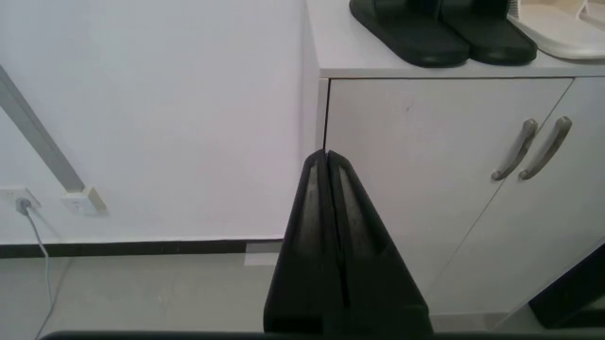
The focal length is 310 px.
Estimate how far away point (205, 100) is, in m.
0.564
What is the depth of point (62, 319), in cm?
77.3
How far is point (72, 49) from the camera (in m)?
0.492
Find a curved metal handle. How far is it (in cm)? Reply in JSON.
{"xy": [563, 122], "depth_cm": 30.5}
